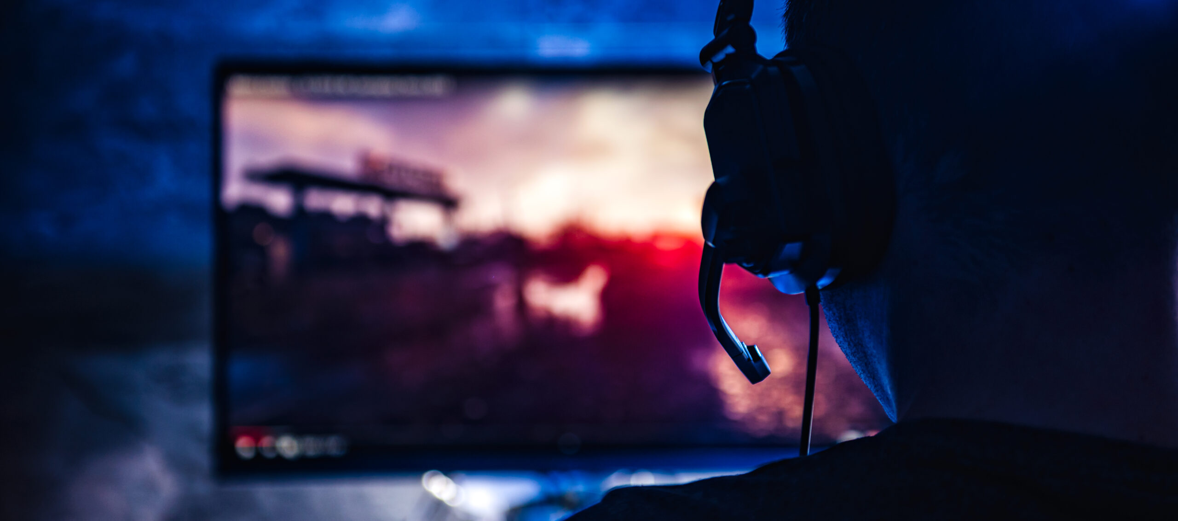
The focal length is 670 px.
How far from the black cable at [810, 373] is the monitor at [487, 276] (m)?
approx. 0.316 metres
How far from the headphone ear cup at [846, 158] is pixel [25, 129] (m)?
approx. 0.712 metres
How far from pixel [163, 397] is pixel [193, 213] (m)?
approx. 0.172 metres
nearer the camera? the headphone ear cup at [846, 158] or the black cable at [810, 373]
the headphone ear cup
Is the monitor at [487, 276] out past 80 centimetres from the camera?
no
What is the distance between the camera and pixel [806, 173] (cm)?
approx. 25.8 centimetres
